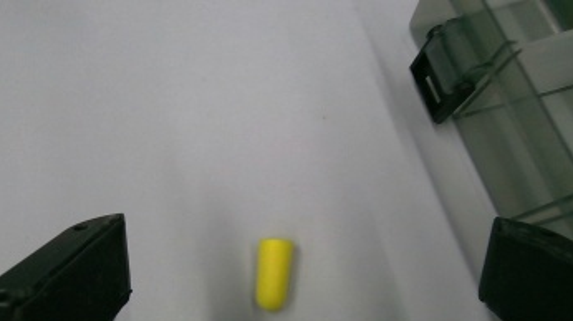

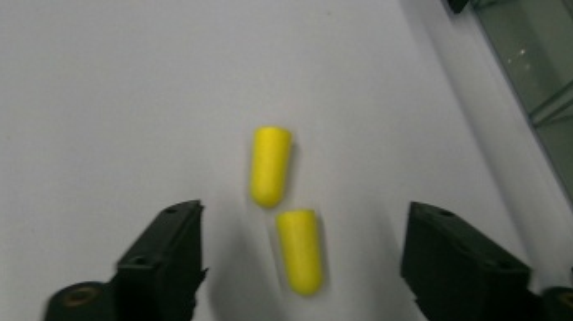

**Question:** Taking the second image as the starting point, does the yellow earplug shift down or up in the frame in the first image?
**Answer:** down

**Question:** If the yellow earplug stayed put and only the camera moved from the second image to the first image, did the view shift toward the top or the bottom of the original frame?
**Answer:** the top

